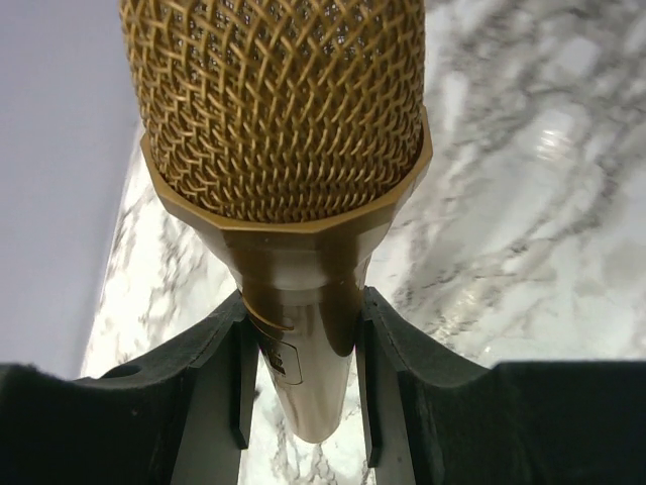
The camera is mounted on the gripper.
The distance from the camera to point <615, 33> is 22.5 centimetres.
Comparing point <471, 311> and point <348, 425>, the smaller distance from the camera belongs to point <471, 311>.
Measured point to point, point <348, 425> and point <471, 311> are 15.5 centimetres apart.
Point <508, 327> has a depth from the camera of 27.2 centimetres.
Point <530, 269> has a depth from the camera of 26.1 centimetres.
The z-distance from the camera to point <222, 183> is 7.2 centimetres.
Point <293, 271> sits 8.3 centimetres from the camera.
